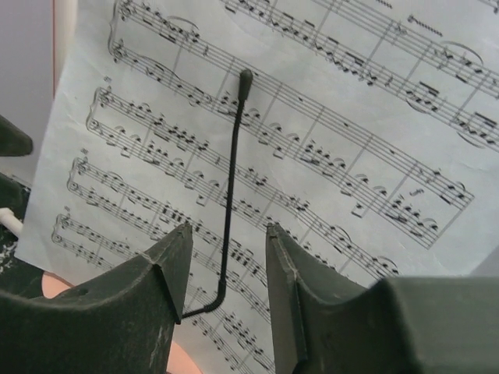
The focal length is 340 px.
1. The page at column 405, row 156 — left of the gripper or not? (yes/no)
No.
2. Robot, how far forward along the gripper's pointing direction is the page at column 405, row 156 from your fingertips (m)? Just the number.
0.023
